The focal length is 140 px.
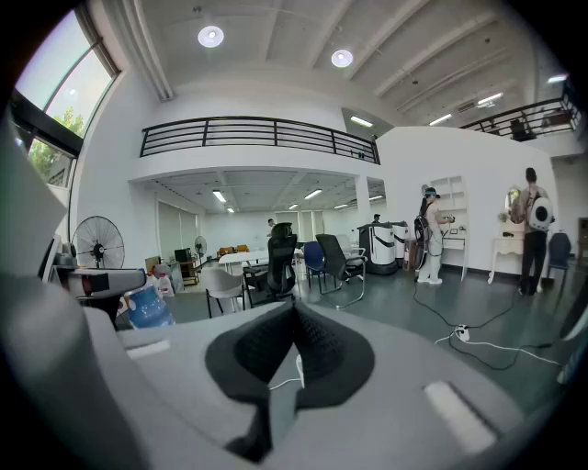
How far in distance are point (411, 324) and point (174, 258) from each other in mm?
6129

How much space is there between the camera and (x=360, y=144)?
361.5 cm

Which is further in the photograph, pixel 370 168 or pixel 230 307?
pixel 370 168

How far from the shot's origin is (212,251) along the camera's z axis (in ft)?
19.640

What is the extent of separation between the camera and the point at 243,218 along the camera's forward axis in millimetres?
6375

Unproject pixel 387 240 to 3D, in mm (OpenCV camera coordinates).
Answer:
(1888, 148, 2541)

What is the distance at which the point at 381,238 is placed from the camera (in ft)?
8.459

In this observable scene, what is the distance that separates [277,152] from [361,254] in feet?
9.120

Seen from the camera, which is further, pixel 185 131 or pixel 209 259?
pixel 209 259

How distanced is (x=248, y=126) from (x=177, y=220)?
4.366 metres

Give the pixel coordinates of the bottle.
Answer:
(147,307)

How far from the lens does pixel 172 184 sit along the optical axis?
2991mm

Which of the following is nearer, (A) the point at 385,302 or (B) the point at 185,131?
(A) the point at 385,302

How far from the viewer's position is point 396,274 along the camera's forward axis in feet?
8.007

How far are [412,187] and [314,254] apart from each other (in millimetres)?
2976

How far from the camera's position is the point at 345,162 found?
318.2 centimetres

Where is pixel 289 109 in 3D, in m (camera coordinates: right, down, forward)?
(-0.139, -3.320, 2.976)

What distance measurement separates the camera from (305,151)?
281.7 cm
